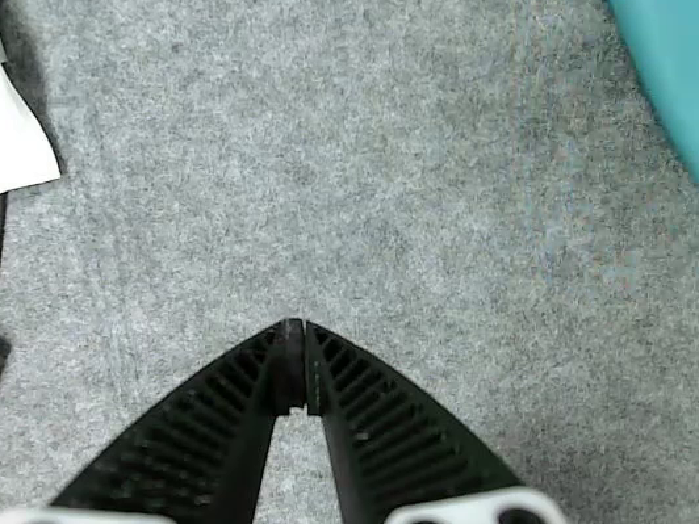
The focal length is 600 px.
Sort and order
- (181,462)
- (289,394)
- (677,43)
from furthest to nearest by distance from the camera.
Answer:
1. (677,43)
2. (289,394)
3. (181,462)

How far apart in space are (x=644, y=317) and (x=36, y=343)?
25.9cm

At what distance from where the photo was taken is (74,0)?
24.0cm

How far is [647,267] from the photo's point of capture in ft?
0.829

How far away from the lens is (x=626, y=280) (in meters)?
0.254

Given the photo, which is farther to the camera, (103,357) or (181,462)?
(103,357)

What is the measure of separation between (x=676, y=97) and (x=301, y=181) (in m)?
0.151

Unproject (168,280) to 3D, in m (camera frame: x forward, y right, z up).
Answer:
(0.254, -0.078, -0.008)

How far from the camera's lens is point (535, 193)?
0.816 feet

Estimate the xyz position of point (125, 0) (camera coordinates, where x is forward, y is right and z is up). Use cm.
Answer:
(23.9, -9.2, 10.7)

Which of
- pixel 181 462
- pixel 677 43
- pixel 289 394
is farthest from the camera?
pixel 677 43

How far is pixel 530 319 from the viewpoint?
256 mm

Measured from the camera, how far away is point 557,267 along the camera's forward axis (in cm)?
25.3

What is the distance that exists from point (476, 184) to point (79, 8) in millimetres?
179

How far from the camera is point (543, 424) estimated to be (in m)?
0.262

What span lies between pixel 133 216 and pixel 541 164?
0.563 ft

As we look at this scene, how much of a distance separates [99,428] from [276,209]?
12.5 centimetres

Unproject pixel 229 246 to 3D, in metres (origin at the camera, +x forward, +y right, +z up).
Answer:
(0.252, -0.051, 0.007)

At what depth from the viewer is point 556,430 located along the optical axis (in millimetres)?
263

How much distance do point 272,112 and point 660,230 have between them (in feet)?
0.544

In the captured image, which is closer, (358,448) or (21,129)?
(358,448)

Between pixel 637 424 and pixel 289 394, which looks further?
pixel 637 424

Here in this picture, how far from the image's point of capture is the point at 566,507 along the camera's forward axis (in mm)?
267
